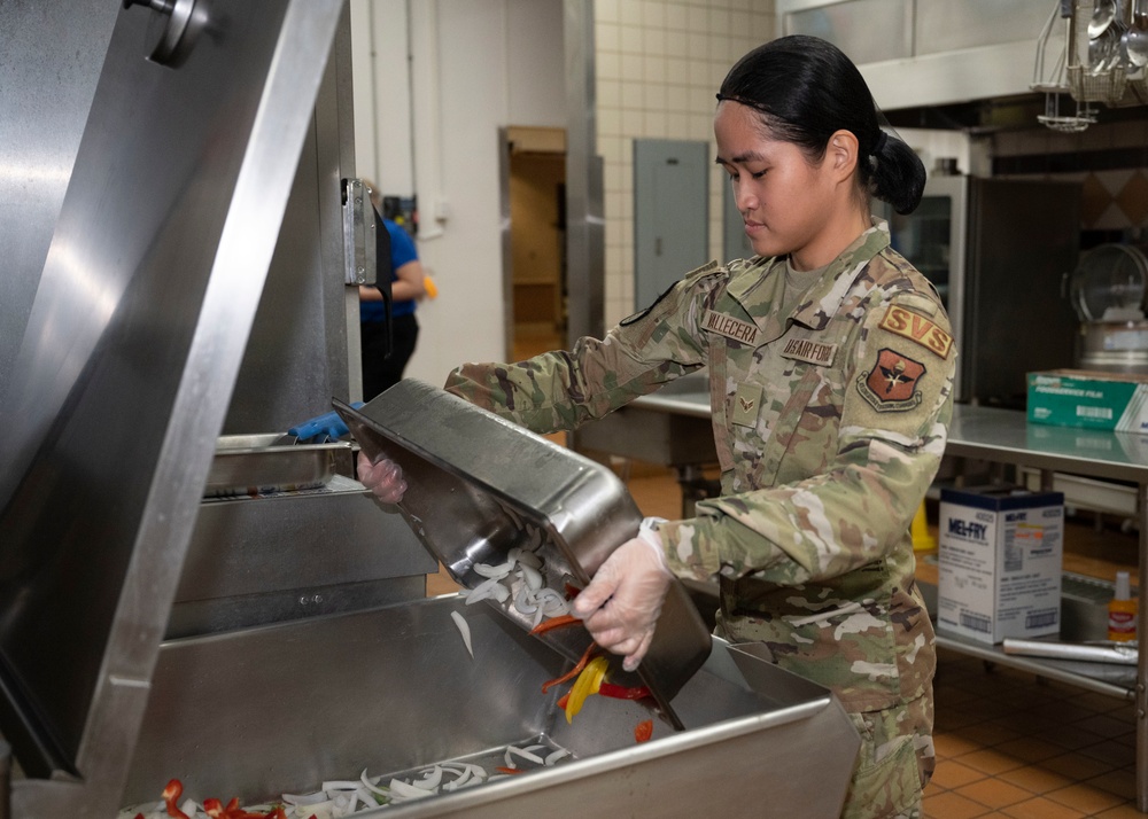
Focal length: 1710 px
Query: what's the real distance the cardboard box seen at (1000, 562) to the orange plastic bottle seen at (1122, 611)
In meters, please.
Result: 0.30 m
Query: What's the depth of the cardboard box seen at (1000, 562) in this frame, in meters?
Result: 4.14 m
Query: Based on this photo, what's the distance between the white latex glove seen at (627, 598) and the stainless steel pan seen at (520, 507), in meters?
Result: 0.15 m
Query: Along the viewing direction, how far away is the white latex glove seen at (627, 598), in meters?
Result: 1.87 m
Query: What's the depth to the stainless steel pan seen at (520, 507), in meters?
Result: 1.87 m
Query: how far apart pixel (754, 538) and pixel (824, 544)
In meters, please.
Result: 0.08 m
Query: Guess how far the orange plastic bottle seen at (1122, 611) is from the lens. In meters, please.
Result: 4.05 m
Query: the depth at pixel (755, 271), in meters?
Result: 2.51 m
